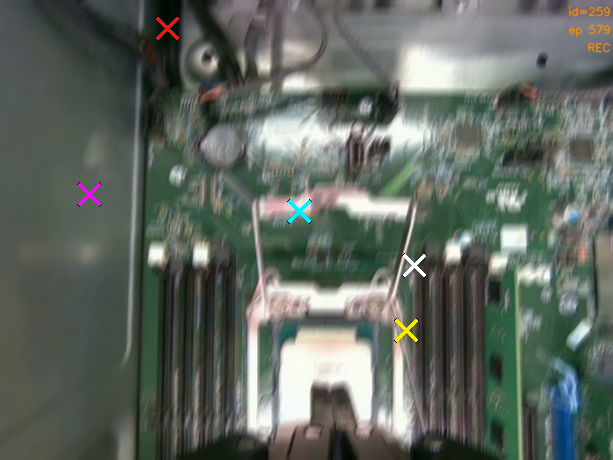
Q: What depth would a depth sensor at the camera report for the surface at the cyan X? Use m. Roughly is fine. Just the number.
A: 0.15
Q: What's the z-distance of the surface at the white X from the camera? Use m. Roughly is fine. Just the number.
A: 0.19
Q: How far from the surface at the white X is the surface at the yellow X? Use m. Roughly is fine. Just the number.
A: 0.03
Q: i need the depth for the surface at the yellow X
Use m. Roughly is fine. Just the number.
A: 0.19
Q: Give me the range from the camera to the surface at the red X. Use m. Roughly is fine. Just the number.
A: 0.22
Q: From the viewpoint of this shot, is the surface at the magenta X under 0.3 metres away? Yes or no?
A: yes
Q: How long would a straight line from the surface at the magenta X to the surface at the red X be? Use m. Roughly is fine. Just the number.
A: 0.12
